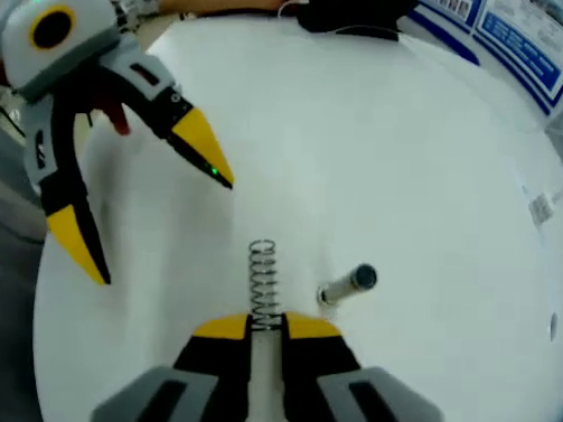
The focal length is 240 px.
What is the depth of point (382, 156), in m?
0.20
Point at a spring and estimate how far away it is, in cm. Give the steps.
Pixel: (262, 250)
Edges: (249, 286), (276, 284)
Span in the image = √((276 − 249)² + (286 − 284)²) = 27 px
Real span ≈ 1.7 cm
Depth = focal length × real span / span in the image = 240 × 1.7 / 27 = 15.1 cm
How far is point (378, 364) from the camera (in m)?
0.11
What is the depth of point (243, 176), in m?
0.18
